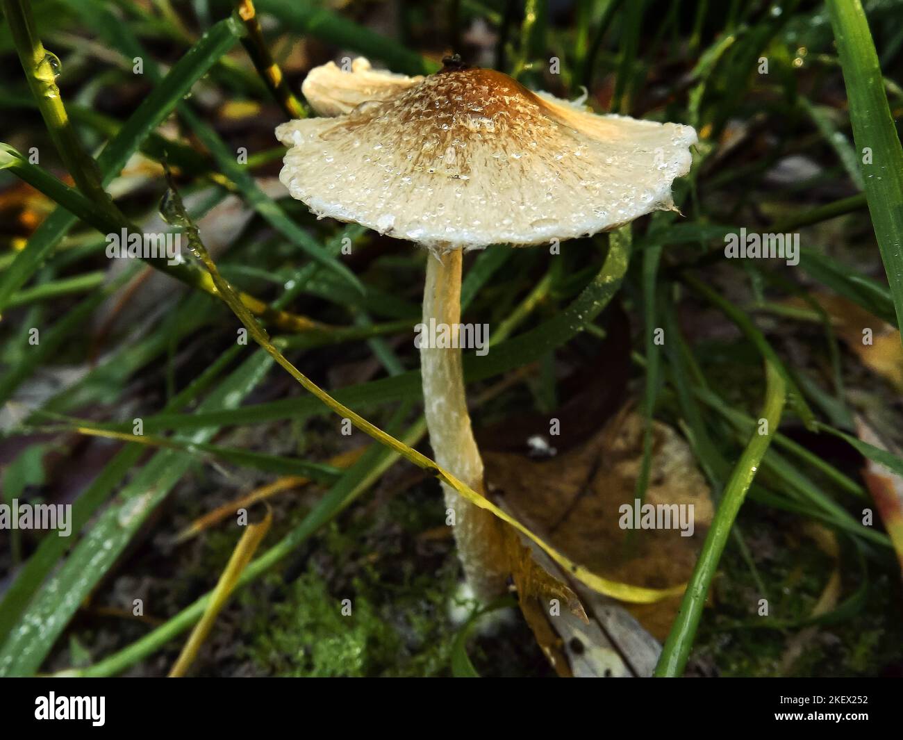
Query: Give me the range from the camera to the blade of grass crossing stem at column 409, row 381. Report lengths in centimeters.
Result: 9.8 centimeters, roughly.
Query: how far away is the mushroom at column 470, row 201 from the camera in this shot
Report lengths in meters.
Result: The mushroom at column 470, row 201 sits about 0.072 meters away.
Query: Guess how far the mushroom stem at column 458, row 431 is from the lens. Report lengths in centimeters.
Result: It's roughly 8.9 centimeters from the lens.
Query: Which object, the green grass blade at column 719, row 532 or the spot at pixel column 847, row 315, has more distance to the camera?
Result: The spot at pixel column 847, row 315, I'd say.
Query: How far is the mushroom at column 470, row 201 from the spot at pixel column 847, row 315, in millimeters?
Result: My estimate is 73 millimeters.
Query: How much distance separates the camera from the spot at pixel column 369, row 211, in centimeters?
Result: The depth is 7.1 centimeters.
